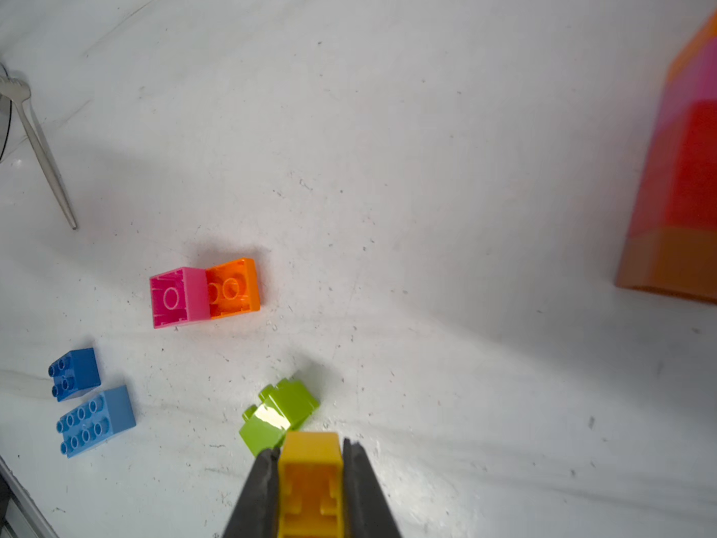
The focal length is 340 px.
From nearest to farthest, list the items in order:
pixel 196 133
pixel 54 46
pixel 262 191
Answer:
pixel 262 191 → pixel 196 133 → pixel 54 46

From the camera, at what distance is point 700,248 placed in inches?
5.03

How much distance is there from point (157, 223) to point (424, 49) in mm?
215

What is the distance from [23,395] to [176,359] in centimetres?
21.8

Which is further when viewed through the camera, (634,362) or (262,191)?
(262,191)

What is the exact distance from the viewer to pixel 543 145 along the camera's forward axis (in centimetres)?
17.2

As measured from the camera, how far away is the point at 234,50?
235 millimetres

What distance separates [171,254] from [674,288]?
0.271 m

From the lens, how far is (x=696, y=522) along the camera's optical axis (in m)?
0.148

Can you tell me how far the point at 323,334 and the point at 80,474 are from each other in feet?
0.856

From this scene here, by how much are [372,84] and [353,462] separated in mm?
184

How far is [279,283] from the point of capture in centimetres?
21.2

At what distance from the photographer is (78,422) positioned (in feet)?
0.780

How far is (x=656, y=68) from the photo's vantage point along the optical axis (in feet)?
0.531

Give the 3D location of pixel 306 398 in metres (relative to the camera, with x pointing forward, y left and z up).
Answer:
(0.192, 0.031, -0.069)

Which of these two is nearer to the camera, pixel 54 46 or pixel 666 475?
pixel 666 475

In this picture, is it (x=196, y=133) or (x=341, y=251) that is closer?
(x=341, y=251)

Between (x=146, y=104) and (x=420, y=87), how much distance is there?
0.222 meters

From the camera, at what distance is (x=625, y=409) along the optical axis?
0.157 m

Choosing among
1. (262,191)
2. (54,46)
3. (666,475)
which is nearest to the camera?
(666,475)

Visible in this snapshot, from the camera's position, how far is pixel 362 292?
0.637ft

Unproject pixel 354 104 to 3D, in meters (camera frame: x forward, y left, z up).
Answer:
(0.204, 0.004, 0.090)

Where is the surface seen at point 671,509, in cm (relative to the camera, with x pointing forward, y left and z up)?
(15.0, -11.8, -8.7)
